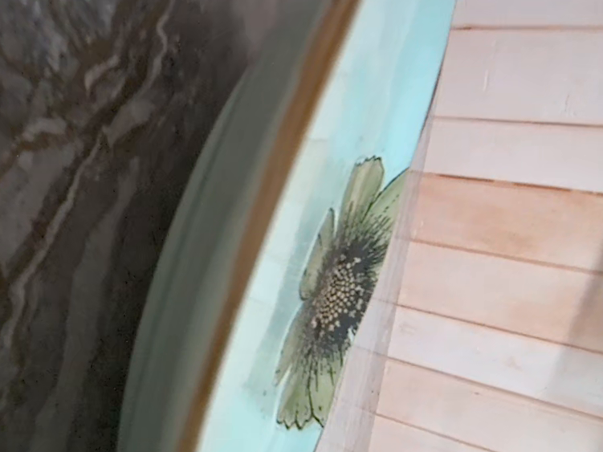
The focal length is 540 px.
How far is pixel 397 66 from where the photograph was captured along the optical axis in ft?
0.549

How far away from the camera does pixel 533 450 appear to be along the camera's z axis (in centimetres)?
65.7

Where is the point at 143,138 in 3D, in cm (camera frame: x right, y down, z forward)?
(-3.1, -1.6, 10.4)

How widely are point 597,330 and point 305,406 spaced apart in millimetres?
473

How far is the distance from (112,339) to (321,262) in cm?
8.9

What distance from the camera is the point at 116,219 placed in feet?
0.327

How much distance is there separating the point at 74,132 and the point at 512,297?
57.3 cm

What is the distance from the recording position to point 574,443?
25.28 inches

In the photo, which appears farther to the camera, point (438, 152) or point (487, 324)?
point (487, 324)

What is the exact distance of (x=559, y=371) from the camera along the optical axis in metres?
0.621

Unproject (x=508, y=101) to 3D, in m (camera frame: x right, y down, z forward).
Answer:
(0.160, -0.095, 0.547)

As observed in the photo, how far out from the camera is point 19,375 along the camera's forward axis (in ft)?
0.261

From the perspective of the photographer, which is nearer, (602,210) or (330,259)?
(330,259)

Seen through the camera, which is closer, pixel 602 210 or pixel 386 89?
pixel 386 89

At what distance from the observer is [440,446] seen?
684mm

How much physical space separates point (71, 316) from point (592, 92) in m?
0.521

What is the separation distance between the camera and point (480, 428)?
0.663 metres

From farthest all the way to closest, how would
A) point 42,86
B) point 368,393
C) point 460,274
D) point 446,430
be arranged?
1. point 446,430
2. point 460,274
3. point 368,393
4. point 42,86

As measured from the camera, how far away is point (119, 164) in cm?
9.7

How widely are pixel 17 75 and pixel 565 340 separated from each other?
0.615 metres

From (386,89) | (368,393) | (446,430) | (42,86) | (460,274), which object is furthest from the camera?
(446,430)

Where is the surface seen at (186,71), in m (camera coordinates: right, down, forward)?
(-0.025, -0.031, 0.116)

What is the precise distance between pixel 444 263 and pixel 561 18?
21.3 cm
